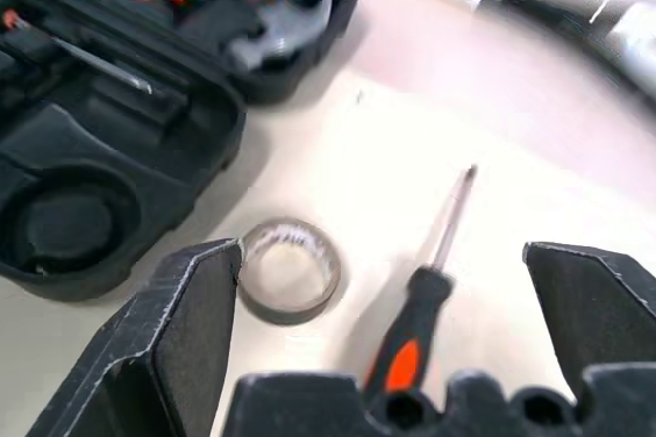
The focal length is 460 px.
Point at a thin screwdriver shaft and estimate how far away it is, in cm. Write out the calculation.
Location: (82, 51)
Opposite edges: (52, 41), (152, 90)
Span in the image = sqrt((152 - 52)^2 + (90 - 41)^2) = 111 px
Actual span ≈ 5.9 cm
Distance from the camera = focal length * actual span / span in the image = 460 * 5.9 / 111 = 24.5 cm
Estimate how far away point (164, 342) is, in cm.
6.2
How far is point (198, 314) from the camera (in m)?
0.073
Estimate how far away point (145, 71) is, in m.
0.236
